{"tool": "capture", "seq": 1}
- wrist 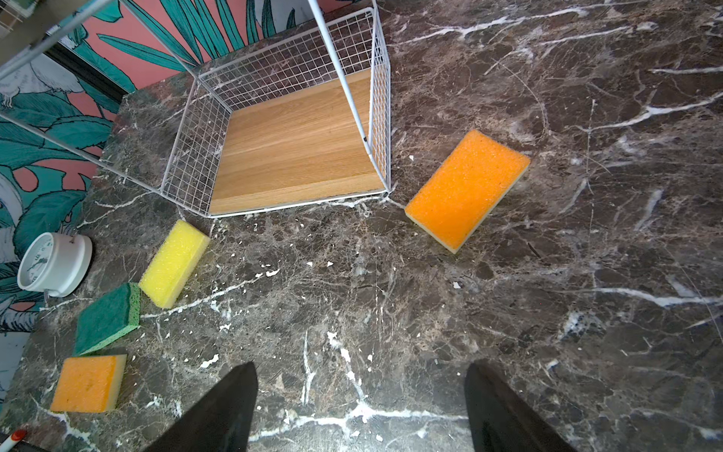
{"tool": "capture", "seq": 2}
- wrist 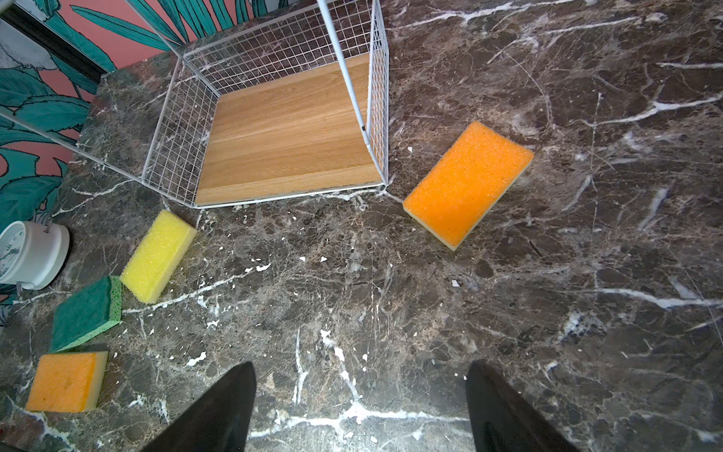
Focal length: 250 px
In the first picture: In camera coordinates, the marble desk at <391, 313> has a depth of 27.6 cm.
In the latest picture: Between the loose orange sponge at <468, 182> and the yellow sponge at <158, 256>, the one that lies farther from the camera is the yellow sponge.
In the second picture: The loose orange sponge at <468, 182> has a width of 6.9 cm.
